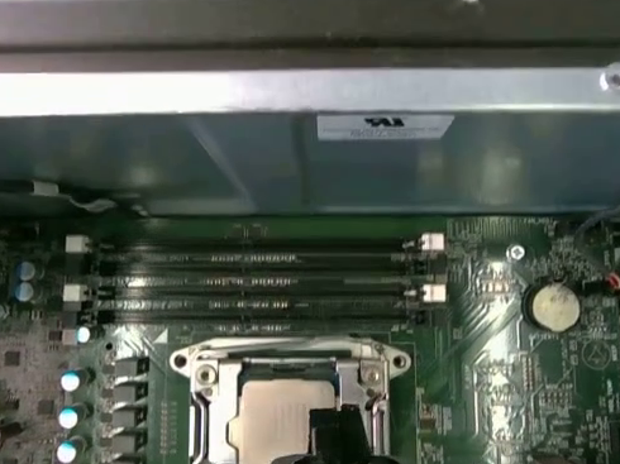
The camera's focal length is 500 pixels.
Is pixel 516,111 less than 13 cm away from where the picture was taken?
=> yes
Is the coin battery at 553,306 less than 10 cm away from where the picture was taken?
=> no
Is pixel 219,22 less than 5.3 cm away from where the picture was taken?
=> no
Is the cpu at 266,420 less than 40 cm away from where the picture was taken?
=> yes
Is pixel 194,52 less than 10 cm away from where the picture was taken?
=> yes
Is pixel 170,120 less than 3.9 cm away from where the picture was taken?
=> no
